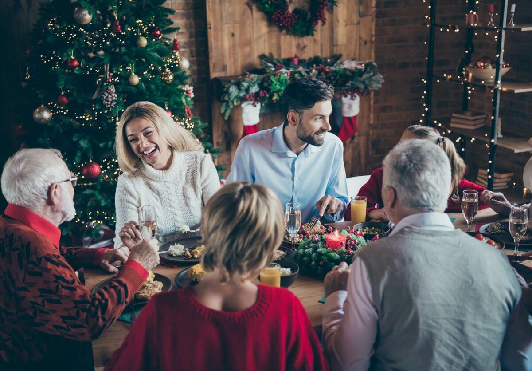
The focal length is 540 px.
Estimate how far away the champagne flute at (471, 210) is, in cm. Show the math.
Edges: (469, 189), (469, 231)
Physical size ≈ 17.5 cm
Size in the image = 231 − 189 = 42 px
Distance = focal length × physical size / size in the image = 540 × 17.5 / 42 = 225.0 cm
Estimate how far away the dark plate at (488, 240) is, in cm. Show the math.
Edges: (466, 231), (503, 248)
Physical size ≈ 16.8 cm
Size in the image = √((503 − 466)² + (248 − 231)²) = 41 px
Distance = focal length × physical size / size in the image = 540 × 16.8 / 41 = 221.3 cm
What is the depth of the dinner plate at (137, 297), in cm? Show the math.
Edges: (91, 291), (172, 287)
Physical size ≈ 28.9 cm
Size in the image = √((172 − 91)² + (291 − 287)²) = 81 px
Distance = focal length × physical size / size in the image = 540 × 28.9 / 81 = 192.7 cm
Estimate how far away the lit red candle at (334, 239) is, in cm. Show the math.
Edges: (325, 239), (346, 239)
Physical size ≈ 7.8 cm
Size in the image = 346 − 325 = 21 px
Distance = focal length × physical size / size in the image = 540 × 7.8 / 21 = 200.6 cm
